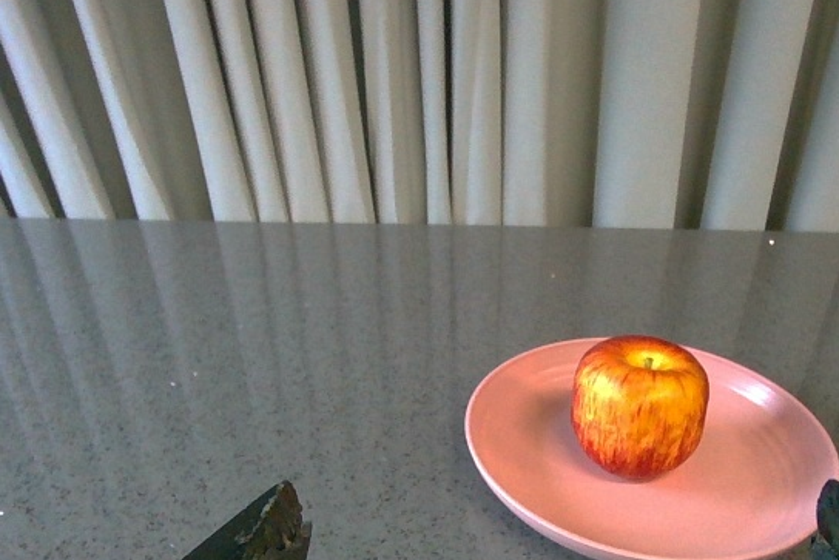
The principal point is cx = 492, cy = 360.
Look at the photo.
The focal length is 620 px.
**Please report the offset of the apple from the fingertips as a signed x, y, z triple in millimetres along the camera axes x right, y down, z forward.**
61, -9, 193

